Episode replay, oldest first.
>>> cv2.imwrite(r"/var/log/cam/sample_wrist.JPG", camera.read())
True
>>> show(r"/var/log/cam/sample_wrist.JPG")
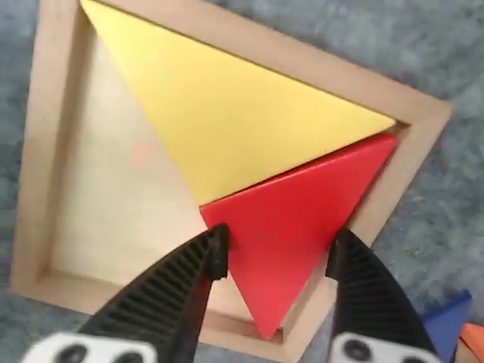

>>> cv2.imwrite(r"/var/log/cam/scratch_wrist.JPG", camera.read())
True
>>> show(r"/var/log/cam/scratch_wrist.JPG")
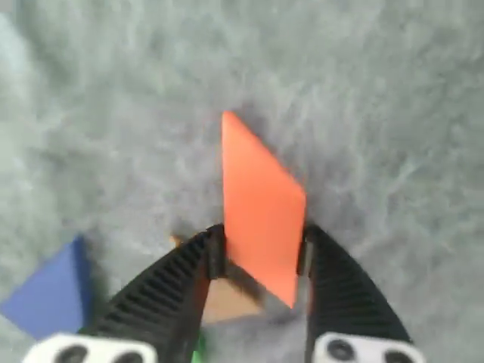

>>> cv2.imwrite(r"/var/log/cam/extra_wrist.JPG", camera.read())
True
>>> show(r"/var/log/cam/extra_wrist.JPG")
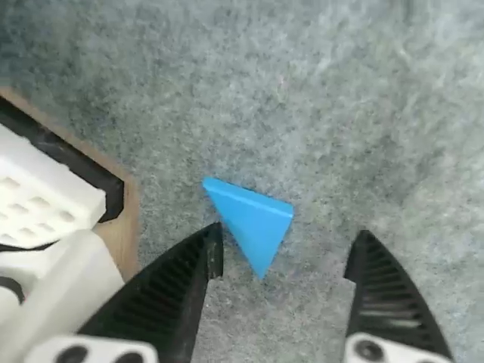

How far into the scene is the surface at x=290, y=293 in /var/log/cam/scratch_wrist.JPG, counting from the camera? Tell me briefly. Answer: Close to 118 mm.
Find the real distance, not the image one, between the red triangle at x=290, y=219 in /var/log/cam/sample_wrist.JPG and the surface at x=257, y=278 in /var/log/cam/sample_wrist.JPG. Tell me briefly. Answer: Close to 29 mm.
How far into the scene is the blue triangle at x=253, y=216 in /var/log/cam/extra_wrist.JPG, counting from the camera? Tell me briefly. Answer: I'd estimate 125 mm.
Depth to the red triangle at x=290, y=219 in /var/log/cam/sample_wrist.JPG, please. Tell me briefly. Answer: The camera is 123 mm from the red triangle at x=290, y=219 in /var/log/cam/sample_wrist.JPG.
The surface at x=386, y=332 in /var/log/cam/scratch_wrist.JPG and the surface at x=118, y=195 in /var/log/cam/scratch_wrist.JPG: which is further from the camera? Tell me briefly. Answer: The farther one is the surface at x=118, y=195 in /var/log/cam/scratch_wrist.JPG.
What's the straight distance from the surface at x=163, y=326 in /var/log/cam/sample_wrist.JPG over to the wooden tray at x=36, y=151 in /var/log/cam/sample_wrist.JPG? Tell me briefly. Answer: ~77 mm
